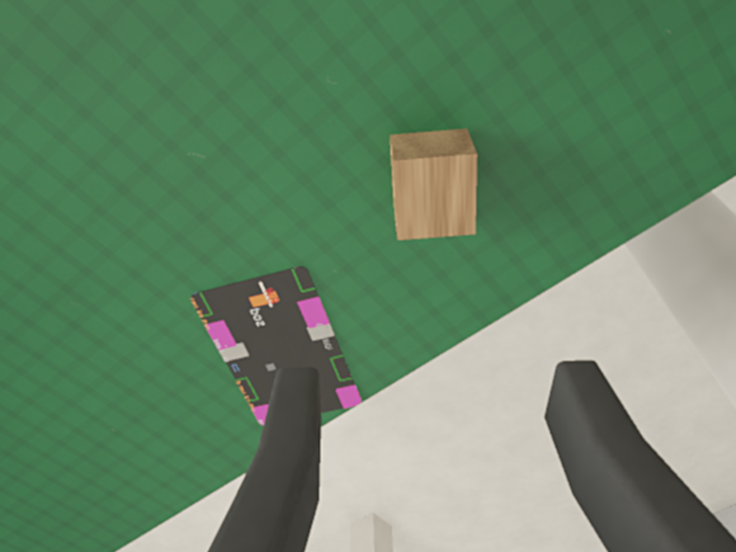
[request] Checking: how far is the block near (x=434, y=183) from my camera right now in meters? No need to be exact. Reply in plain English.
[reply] About 0.22 m.
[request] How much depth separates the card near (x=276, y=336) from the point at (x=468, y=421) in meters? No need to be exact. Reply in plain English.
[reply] About 1.24 m further away.
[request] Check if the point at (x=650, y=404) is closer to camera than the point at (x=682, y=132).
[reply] nope
